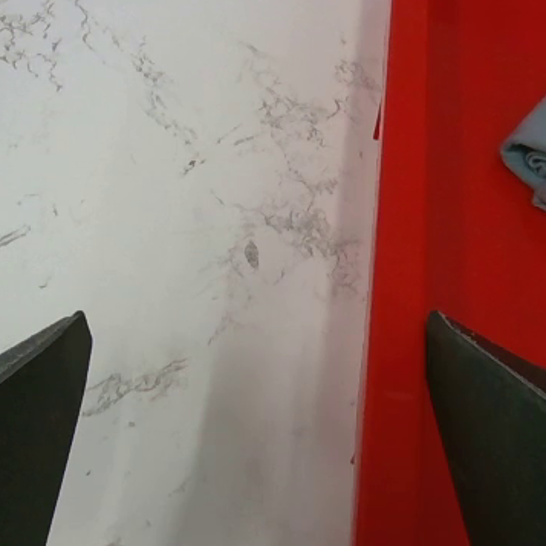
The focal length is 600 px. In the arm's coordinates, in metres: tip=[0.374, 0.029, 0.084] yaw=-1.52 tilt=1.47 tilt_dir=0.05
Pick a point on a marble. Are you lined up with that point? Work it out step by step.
Marble: pixel (61, 97)
Going straight down, the gripper lands at: (249, 431)
Error right in the image ≈ -0.094 m
Error up in the image ≈ 0.164 m
Image right, in the arm's axes = (cos(yaw), sin(yaw)) = (cos(-1.52), sin(-1.52)) = (0.051, -0.999)
Image up, in the arm's axes = (-sin(yaw), cos(yaw)) = (0.999, 0.051)
Move = error right × image right + error up × image up = -0.094 × (0.051, -0.999) + 0.164 × (0.999, 0.051) = (0.159, 0.102) m
Goal = tip + move = (0.374, 0.029) + (0.159, 0.102) = (0.533, 0.131) m
Distance to move = √(0.159² + 0.102²) = 0.189 m
Lined up (within 0.02 m)? 0.189 ≥ 0.02, so no
